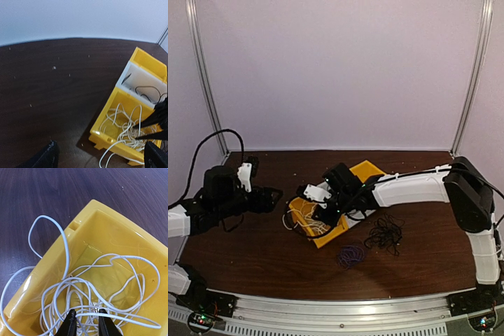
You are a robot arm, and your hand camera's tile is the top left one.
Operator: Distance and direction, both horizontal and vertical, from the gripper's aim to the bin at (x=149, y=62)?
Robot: 18.6 cm right; 0.1 cm up
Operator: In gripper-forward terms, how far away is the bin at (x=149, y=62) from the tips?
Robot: about 36.3 cm
